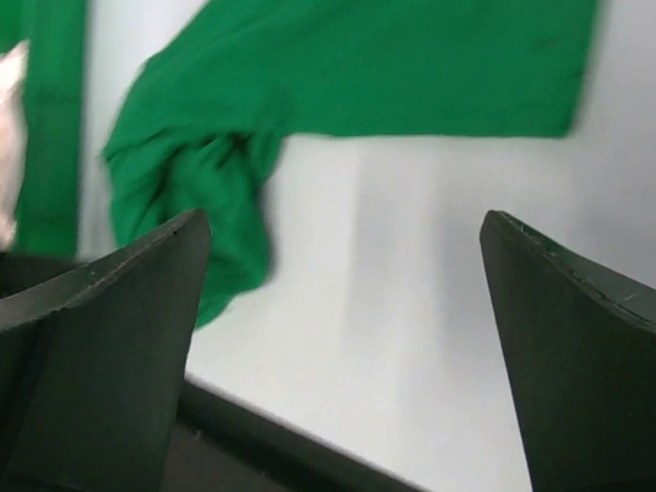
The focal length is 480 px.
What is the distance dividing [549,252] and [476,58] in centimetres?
14.6

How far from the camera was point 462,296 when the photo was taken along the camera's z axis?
21.3 centimetres

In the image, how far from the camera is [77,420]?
0.278ft

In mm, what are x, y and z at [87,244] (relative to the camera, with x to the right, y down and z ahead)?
(-249, -1, 501)

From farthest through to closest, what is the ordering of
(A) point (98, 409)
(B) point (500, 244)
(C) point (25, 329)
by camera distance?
(B) point (500, 244)
(A) point (98, 409)
(C) point (25, 329)

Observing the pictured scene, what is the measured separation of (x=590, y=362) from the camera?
84 mm

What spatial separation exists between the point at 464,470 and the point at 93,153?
1.582 ft

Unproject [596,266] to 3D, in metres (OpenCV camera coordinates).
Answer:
(0.057, 0.004, 0.099)

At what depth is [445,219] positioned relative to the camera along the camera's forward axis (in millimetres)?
224

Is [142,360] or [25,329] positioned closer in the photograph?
[25,329]

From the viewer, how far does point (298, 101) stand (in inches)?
11.21

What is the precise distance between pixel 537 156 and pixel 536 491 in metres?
0.135

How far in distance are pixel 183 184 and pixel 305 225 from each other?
98 mm

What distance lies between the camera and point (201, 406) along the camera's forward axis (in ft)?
1.099

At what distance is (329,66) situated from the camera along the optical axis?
0.272 m

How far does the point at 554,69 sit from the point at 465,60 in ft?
0.141

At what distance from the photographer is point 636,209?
17.0 cm

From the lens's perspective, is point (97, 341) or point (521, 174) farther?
point (521, 174)

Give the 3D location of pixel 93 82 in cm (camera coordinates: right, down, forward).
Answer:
(-26.3, -18.4, 54.0)

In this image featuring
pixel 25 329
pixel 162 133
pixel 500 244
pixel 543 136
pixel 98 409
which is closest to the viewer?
pixel 25 329

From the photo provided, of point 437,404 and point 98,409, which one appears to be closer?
point 98,409

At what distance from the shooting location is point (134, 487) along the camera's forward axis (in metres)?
0.107
